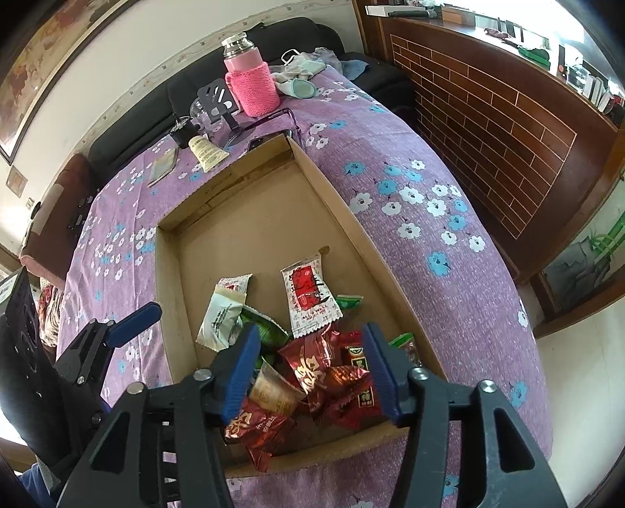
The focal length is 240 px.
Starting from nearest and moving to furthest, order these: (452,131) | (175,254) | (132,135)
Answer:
1. (175,254)
2. (452,131)
3. (132,135)

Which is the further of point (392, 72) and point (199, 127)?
point (392, 72)

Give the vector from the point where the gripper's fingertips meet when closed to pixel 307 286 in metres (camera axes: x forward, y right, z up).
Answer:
(0.061, -0.004, 0.019)

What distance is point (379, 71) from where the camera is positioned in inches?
31.82

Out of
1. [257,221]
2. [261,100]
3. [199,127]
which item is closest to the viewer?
[257,221]

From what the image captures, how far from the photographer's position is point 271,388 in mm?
162

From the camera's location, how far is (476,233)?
201 millimetres

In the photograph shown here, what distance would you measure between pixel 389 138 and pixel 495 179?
2.261ft

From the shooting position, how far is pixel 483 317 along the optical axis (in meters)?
0.164

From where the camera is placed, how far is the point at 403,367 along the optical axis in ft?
0.263

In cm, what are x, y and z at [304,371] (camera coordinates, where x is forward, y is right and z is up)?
(14.4, -0.5, -6.9)

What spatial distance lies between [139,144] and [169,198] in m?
1.343

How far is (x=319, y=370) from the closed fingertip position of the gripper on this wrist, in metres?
0.030

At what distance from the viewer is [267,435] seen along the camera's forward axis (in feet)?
0.410

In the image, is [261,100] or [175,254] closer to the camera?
[175,254]

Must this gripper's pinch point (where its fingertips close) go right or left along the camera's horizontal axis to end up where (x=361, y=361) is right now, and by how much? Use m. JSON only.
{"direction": "right", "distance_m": 0.034}

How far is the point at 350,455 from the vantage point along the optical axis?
12.1 cm

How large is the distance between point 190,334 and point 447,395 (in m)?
0.249

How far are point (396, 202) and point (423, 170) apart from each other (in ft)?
0.234

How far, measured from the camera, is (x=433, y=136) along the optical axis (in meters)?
0.896

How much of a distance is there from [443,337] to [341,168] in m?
0.210

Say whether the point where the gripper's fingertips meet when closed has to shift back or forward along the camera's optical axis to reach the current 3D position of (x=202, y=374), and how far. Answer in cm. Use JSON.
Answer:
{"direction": "back", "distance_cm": 5.6}

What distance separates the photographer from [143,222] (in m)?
0.374

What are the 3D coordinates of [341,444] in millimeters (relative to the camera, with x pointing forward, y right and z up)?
(138, 22, -130)

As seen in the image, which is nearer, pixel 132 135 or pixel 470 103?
pixel 470 103

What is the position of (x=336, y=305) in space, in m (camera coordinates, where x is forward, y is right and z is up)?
(0.170, 0.018, -0.030)

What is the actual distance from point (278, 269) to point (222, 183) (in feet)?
0.449
